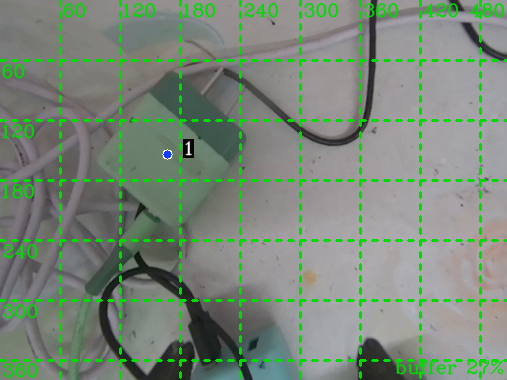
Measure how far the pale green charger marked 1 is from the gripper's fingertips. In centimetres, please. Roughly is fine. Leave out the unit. 8
